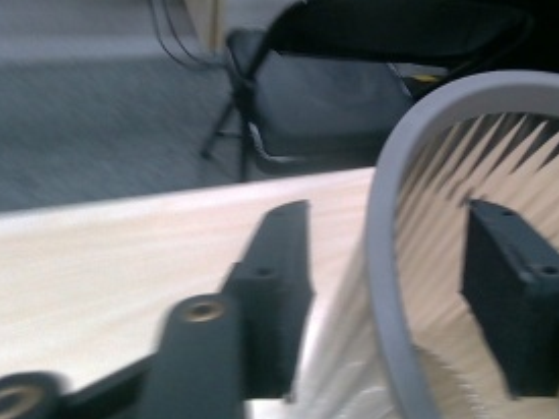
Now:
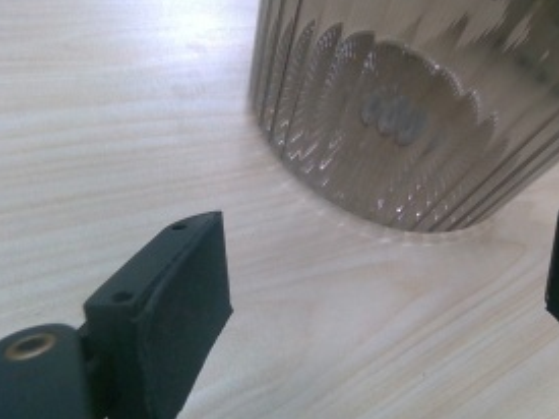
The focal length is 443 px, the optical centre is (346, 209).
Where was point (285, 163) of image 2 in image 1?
out of view
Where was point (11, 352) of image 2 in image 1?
on the gripper
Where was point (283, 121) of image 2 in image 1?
out of view
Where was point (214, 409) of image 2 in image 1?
out of view
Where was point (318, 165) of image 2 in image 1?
out of view
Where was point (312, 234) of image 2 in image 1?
out of view
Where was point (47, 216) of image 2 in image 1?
out of view
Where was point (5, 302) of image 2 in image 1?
out of view
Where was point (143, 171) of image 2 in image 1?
out of view
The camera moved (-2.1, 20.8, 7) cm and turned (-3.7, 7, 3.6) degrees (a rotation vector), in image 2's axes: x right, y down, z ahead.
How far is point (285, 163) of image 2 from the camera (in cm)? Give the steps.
In image 1: out of view, so can't triangulate
Estimated depth ≈ 21.9 cm
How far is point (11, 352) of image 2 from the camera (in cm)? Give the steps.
In image 1: it moves with the camera, so can't triangulate
Estimated depth ≈ 6.0 cm
